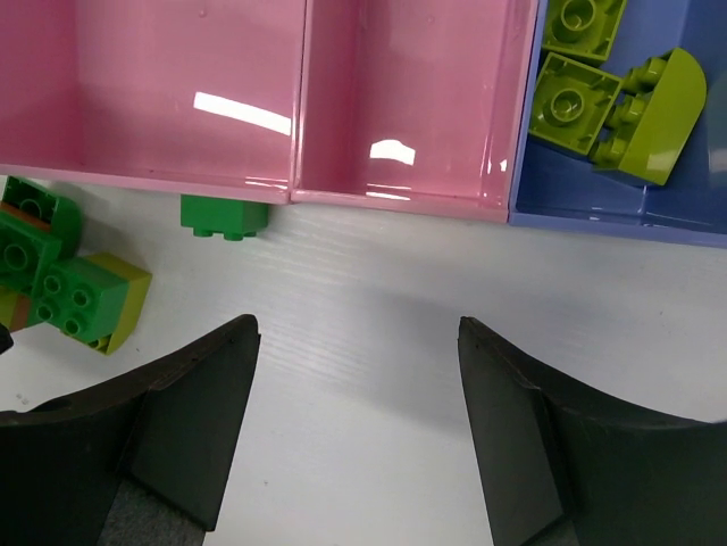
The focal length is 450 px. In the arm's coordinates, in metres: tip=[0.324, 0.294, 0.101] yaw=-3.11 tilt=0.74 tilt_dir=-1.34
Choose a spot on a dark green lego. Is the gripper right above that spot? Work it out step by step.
Dark green lego: pixel (233, 218)
Spot straight below the gripper: (392, 283)
Offset right in the image ≈ -0.070 m
Offset up in the image ≈ 0.034 m
Image right, in the arm's axes = (cos(yaw), sin(yaw)) = (cos(-3.11), sin(-3.11)) = (-1.000, -0.032)
Image up, in the arm's axes = (-sin(yaw), cos(yaw)) = (0.032, -1.000)
Move = offset right × image right + offset up × image up = -0.070 × (-1.000, -0.032) + 0.034 × (0.032, -1.000) = (0.071, -0.032) m
Target = tip + move = (0.324, 0.294) + (0.071, -0.032) = (0.395, 0.262) m
Distance to move = √(0.071² + (-0.032)²) = 0.078 m
Lined up (within 0.02 m)? 0.078 ≥ 0.02, so no
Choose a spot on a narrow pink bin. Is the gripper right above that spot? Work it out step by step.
Narrow pink bin: pixel (387, 108)
Spot straight below the gripper: (392, 283)
Offset right in the image ≈ -0.002 m
Offset up in the image ≈ 0.086 m
Image right, in the arm's axes = (cos(yaw), sin(yaw)) = (cos(-3.11), sin(-3.11)) = (-1.000, -0.032)
Image up, in the arm's axes = (-sin(yaw), cos(yaw)) = (0.032, -1.000)
Move = offset right × image right + offset up × image up = -0.002 × (-1.000, -0.032) + 0.086 × (0.032, -1.000) = (0.005, -0.086) m
Target = tip + move = (0.324, 0.294) + (0.005, -0.086) = (0.329, 0.208) m
Distance to move = √(0.005² + (-0.086)²) = 0.086 m
Lined up (within 0.02 m)? 0.086 ≥ 0.02, so no
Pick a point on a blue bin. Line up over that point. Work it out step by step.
Blue bin: pixel (559, 192)
Spot straight below the gripper: (392, 283)
Offset right in the image ≈ 0.079 m
Offset up in the image ≈ 0.047 m
Image right, in the arm's axes = (cos(yaw), sin(yaw)) = (cos(-3.11), sin(-3.11)) = (-1.000, -0.032)
Image up, in the arm's axes = (-sin(yaw), cos(yaw)) = (0.032, -1.000)
Move = offset right × image right + offset up × image up = 0.079 × (-1.000, -0.032) + 0.047 × (0.032, -1.000) = (-0.077, -0.050) m
Target = tip + move = (0.324, 0.294) + (-0.077, -0.050) = (0.247, 0.244) m
Distance to move = √((-0.077)² + (-0.050)²) = 0.092 m
Lined up already (within 0.02 m)? 0.092 ≥ 0.02, so no
